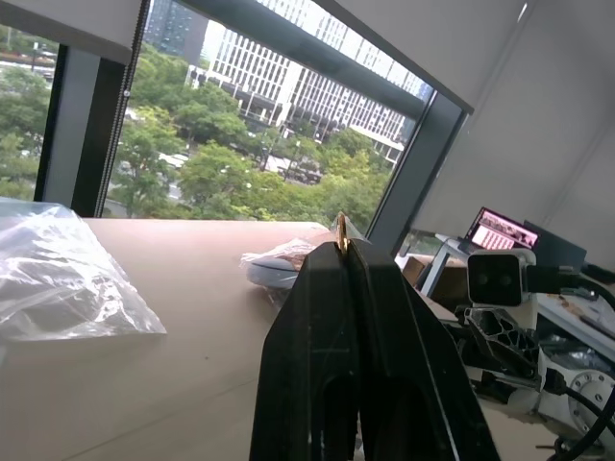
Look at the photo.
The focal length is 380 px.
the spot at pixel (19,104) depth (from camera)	762 millimetres.
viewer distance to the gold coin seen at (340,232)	100 millimetres.
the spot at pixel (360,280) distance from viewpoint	73 millimetres.
